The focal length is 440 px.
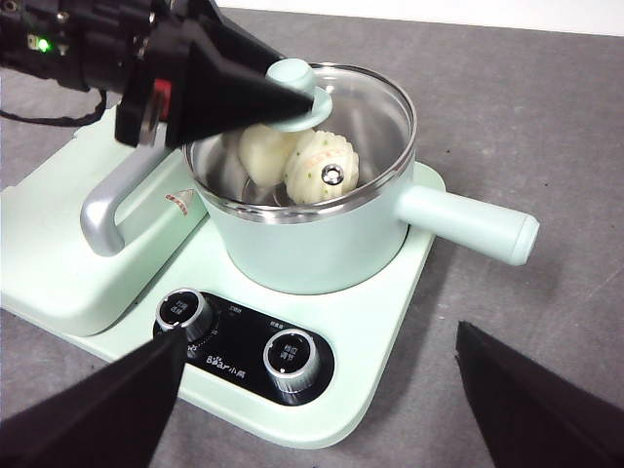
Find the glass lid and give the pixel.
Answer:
[363, 107]

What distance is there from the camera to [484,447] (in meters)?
0.293

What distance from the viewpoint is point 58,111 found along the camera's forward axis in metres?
0.643

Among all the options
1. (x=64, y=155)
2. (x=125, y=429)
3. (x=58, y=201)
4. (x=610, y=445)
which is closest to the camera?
(x=610, y=445)

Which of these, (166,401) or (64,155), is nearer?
(166,401)

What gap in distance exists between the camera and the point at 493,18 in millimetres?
652

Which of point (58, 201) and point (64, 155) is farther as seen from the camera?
point (64, 155)

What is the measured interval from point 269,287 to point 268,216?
0.081 m

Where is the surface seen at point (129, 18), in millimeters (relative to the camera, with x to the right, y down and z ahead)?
(-98, -110, 227)

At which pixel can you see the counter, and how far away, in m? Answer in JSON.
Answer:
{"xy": [546, 136], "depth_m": 0.485}

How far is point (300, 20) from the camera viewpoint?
750 millimetres

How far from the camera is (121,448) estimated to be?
0.296 feet

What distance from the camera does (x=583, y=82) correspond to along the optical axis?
54.2 cm

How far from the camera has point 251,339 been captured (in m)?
0.299

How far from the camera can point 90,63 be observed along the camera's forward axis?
23.4 cm

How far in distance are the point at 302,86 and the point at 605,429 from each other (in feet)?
0.783

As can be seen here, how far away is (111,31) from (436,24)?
58.3cm

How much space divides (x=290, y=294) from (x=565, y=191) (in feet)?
0.970

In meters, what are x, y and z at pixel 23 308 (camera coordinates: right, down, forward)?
(-0.216, 0.056, 0.323)
